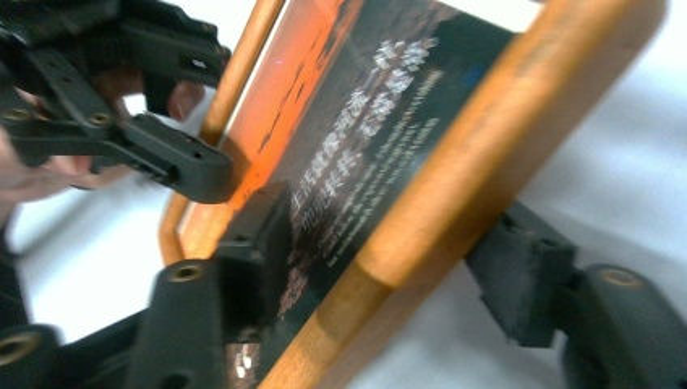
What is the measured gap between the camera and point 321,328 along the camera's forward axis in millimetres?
81

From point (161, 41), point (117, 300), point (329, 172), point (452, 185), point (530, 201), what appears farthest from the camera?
point (117, 300)

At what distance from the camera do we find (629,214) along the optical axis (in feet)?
0.314

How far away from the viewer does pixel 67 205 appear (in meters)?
0.295

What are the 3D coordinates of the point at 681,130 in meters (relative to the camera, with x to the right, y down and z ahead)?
(0.093, -0.018, 0.097)

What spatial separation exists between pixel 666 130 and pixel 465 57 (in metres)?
0.077

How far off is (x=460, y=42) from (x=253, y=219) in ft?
0.183

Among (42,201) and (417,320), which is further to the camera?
(42,201)

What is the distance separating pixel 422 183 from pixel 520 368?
0.223 feet

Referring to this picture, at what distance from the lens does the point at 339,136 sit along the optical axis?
0.088m

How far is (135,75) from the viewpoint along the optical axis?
0.180 metres

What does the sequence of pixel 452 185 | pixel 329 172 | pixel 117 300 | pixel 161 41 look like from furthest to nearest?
pixel 117 300, pixel 161 41, pixel 329 172, pixel 452 185

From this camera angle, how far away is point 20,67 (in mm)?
137

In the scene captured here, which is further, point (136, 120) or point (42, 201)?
point (42, 201)

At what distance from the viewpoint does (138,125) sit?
0.378ft

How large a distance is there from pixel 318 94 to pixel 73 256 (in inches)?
10.04

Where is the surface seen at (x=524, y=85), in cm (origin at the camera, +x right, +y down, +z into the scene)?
(2.8, -1.7, 5.4)

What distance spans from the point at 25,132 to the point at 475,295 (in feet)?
0.500

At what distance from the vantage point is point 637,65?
0.109m

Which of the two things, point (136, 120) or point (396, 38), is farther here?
point (136, 120)

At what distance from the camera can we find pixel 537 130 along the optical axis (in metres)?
0.058

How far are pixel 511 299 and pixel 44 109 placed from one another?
0.171m

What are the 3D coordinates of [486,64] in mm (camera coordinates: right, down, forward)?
(25, -22, 60)
